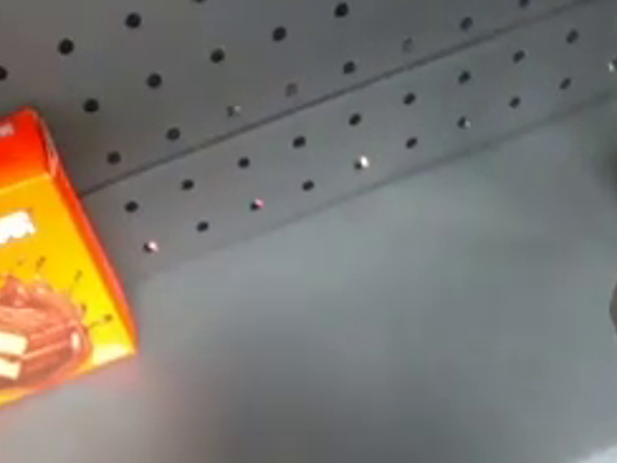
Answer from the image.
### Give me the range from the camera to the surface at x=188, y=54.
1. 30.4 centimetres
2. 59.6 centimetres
1

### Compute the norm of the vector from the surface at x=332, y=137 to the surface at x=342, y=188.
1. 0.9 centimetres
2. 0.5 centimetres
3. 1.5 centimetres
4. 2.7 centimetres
4

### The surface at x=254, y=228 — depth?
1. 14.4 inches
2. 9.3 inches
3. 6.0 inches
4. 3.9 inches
1

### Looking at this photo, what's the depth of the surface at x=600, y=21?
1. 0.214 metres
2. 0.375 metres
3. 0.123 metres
2

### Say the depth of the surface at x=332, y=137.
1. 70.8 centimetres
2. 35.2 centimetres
2

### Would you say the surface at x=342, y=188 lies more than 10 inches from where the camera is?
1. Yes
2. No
1

